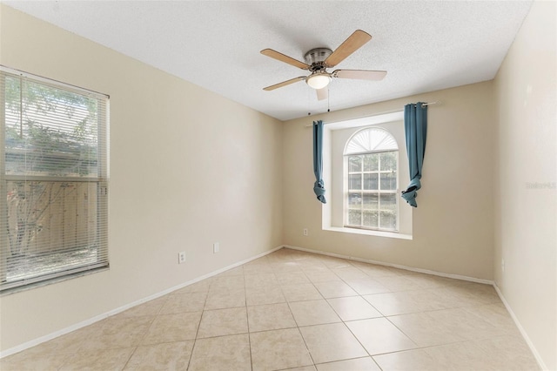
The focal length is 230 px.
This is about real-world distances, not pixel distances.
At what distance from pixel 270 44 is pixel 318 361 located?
266 cm

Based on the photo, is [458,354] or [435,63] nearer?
[458,354]

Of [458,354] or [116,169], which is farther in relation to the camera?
[116,169]

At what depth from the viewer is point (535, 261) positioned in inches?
67.0

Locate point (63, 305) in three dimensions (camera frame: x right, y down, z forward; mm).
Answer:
(-1821, 1011, 1967)

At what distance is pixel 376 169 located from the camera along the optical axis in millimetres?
4156

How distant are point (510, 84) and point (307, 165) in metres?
2.84

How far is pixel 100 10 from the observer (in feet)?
5.91

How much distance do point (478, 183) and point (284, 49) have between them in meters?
2.91

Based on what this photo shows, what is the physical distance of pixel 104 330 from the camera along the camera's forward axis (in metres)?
2.02

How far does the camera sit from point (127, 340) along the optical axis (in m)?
1.89

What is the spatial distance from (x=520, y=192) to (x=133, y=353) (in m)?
3.40

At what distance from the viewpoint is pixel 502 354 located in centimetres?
170

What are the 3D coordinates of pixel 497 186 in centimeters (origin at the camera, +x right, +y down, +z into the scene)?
(256, 2, 272)

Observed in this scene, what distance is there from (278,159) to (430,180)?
259 centimetres

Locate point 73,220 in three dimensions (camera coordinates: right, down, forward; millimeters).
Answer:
(-1822, 313, 2068)

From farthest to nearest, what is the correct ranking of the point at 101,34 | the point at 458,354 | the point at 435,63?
the point at 435,63 → the point at 101,34 → the point at 458,354

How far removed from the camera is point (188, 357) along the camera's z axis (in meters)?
1.70

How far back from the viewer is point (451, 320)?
6.95 feet

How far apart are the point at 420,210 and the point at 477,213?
62 centimetres

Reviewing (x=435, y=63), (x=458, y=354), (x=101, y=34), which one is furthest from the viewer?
(x=435, y=63)

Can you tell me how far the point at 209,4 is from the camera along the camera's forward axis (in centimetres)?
173

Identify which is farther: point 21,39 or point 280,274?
point 280,274
